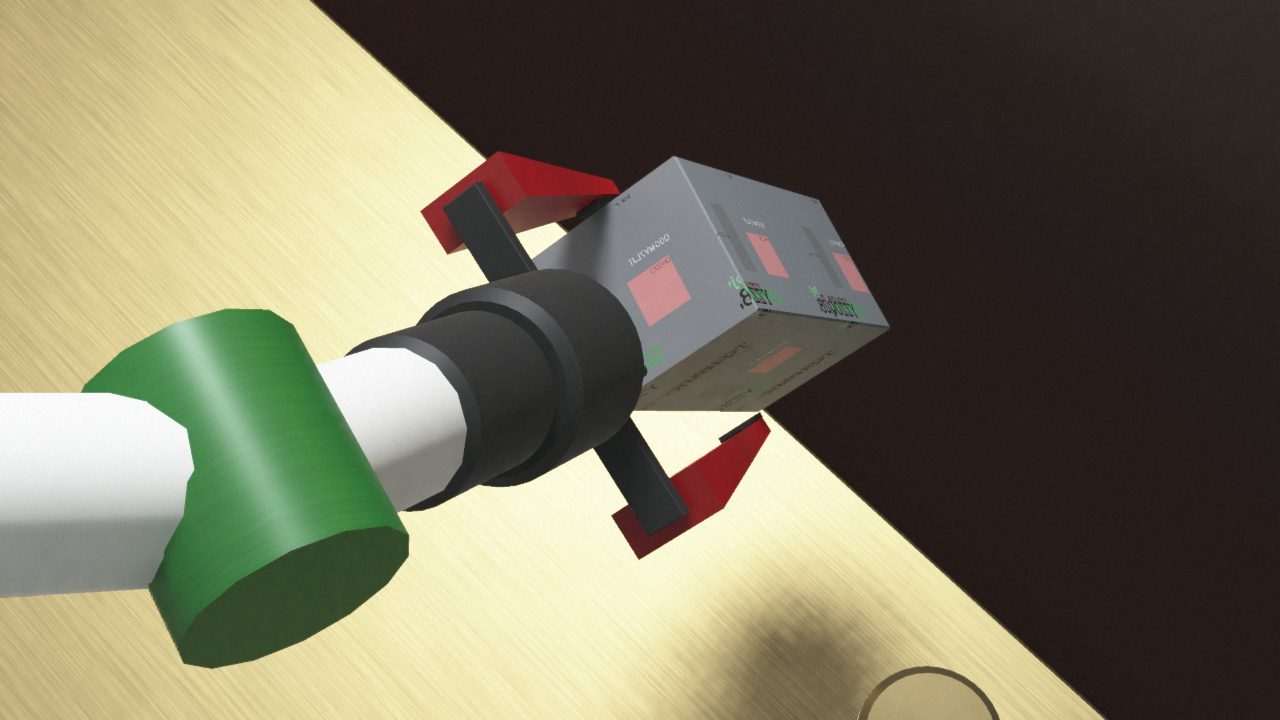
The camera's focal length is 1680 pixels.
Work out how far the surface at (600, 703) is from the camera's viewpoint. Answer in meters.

0.888

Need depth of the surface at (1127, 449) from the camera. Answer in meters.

1.105

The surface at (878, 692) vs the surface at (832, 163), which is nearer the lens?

surface at (878, 692)

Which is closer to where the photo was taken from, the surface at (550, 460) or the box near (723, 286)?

surface at (550, 460)

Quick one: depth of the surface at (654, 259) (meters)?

0.626

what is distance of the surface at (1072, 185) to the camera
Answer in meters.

0.921

